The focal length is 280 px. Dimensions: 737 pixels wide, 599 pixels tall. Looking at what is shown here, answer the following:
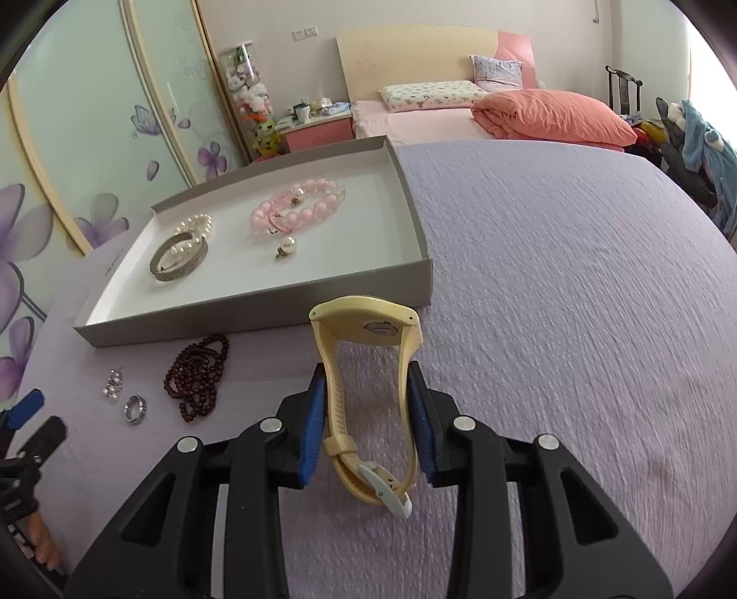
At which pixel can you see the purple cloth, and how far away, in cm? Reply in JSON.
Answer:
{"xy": [552, 300], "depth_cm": 14.4}

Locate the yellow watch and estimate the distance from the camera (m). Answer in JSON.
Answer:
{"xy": [368, 396], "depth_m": 0.131}

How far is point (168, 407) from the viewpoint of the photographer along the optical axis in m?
0.139

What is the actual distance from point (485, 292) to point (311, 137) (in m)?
1.840

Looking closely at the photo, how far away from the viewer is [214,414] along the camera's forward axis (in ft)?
0.439

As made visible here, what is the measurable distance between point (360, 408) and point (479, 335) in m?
0.071

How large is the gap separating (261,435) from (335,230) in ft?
0.566

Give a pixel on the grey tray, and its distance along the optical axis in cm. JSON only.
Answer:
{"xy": [258, 317], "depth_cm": 15.4}

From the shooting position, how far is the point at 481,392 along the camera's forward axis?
12.1 centimetres

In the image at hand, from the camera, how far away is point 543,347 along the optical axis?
0.128m

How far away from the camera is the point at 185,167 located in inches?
45.27

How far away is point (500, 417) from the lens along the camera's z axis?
111 mm

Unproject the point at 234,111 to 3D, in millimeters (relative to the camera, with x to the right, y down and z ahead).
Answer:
(-969, -1364, 1569)

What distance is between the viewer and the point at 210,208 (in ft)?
0.962

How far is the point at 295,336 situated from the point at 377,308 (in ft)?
0.225

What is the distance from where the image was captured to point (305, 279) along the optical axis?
0.612ft

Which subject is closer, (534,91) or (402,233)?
(402,233)

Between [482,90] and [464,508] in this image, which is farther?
[482,90]

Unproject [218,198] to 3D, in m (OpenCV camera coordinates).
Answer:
(-0.180, -0.121, 0.294)

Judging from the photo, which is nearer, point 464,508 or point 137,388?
point 464,508
